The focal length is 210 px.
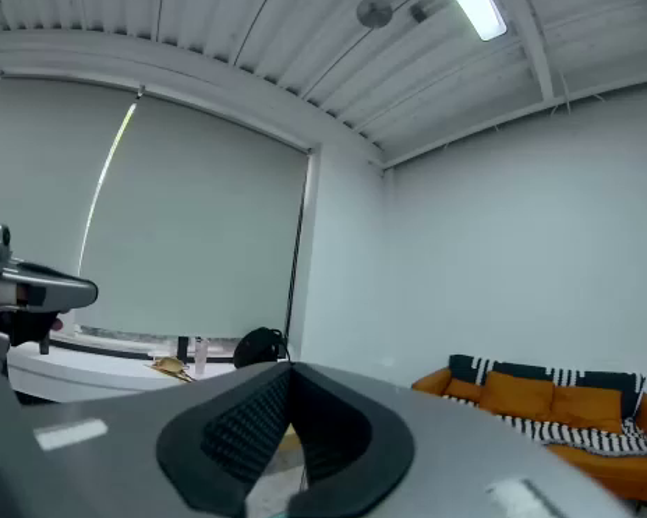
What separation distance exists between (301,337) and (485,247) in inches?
69.22

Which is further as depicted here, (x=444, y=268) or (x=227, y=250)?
(x=444, y=268)

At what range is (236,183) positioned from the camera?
1.65 metres

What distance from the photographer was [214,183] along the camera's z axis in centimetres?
153.1

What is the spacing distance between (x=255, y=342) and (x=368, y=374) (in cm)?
141.2

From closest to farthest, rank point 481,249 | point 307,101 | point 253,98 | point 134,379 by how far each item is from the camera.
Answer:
point 134,379 → point 253,98 → point 481,249 → point 307,101

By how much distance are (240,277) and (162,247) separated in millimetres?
659

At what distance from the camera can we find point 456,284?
179.4 cm

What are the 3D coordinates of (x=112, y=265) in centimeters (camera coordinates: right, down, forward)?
(-145.5, 4.7, 103.7)

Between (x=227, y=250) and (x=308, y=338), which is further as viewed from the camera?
(x=308, y=338)

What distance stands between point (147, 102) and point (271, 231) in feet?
5.26

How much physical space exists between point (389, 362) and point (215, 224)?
2198 millimetres

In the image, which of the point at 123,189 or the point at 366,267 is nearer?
the point at 123,189

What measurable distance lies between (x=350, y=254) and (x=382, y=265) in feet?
1.72

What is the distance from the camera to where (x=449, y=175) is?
196.9cm

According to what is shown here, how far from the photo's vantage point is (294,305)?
189.3 cm

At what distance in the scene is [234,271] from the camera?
1619 mm

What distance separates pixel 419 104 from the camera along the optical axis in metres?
1.71

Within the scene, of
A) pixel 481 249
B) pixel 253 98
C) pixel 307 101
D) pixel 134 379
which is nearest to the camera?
pixel 134 379

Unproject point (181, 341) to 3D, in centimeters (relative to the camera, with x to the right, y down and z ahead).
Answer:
(-105.8, 63.4, 131.7)

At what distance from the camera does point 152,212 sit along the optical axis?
1230 mm

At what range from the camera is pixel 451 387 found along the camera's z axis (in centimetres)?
141.4

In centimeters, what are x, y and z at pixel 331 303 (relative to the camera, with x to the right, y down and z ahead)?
(7.4, 40.7, 190.6)
